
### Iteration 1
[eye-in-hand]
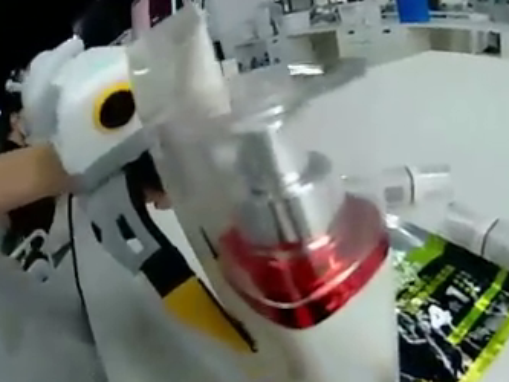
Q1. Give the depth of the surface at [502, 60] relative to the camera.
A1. Approximately 28 in

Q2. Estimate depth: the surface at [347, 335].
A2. Approximately 3 in

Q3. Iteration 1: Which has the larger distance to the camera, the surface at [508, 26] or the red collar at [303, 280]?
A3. The surface at [508, 26]

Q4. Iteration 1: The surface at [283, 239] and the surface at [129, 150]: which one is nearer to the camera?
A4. The surface at [283, 239]


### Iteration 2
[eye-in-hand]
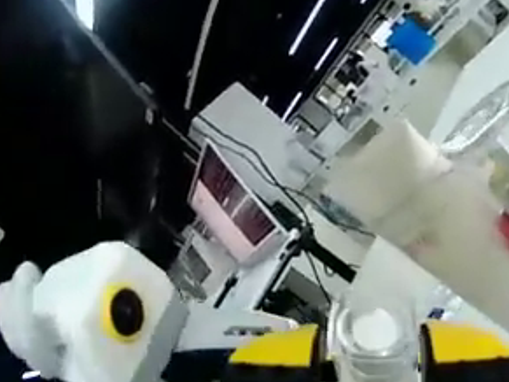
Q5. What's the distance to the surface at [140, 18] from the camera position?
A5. Approximately 113 in


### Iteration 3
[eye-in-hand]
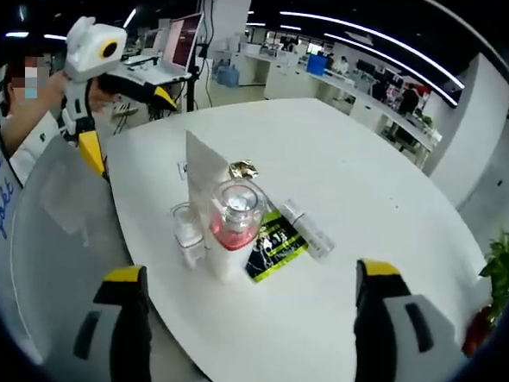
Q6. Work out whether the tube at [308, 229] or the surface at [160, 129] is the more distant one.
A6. The surface at [160, 129]


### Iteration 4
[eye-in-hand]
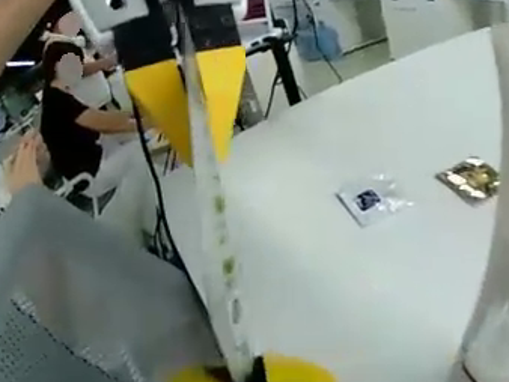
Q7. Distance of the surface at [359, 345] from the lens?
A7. Approximately 7 in

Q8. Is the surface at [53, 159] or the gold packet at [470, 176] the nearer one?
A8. The gold packet at [470, 176]

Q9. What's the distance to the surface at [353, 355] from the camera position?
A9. Approximately 7 in

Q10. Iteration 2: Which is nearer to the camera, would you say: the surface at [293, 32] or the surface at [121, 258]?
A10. The surface at [121, 258]

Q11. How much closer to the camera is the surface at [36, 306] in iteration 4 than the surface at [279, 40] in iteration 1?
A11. 129 in

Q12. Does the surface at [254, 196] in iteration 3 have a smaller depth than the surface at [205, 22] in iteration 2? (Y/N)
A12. Y

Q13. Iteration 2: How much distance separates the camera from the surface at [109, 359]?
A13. Approximately 6 in

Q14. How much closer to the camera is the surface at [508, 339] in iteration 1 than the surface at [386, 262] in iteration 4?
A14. 4 in

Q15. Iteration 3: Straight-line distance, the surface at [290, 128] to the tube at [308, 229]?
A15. Approximately 17 in

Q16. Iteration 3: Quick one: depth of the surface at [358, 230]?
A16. Approximately 13 in

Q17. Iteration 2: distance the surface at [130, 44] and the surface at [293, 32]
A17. Approximately 110 in

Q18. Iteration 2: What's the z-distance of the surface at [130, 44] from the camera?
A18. Approximately 121 in

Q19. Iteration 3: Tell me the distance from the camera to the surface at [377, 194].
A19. Approximately 17 in

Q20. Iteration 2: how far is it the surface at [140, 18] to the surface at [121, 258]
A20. Approximately 128 in

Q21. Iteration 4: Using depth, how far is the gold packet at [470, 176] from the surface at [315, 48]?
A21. Approximately 131 in

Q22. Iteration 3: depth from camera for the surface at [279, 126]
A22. Approximately 24 in

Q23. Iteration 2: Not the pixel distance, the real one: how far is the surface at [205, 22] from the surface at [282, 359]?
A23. Approximately 154 in

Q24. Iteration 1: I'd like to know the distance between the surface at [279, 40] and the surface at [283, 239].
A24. Approximately 149 in

